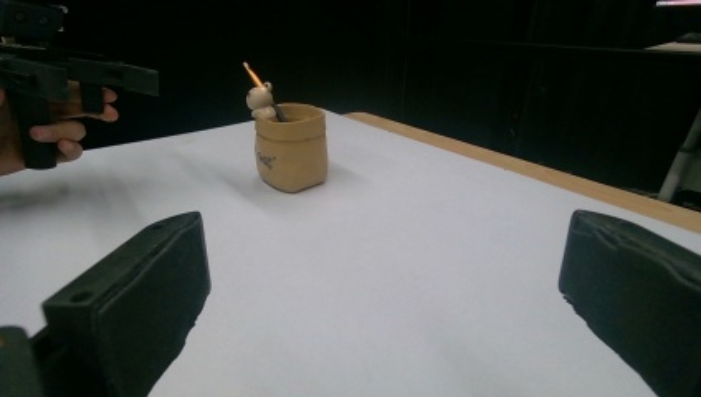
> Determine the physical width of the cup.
75 millimetres.
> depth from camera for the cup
356 millimetres.
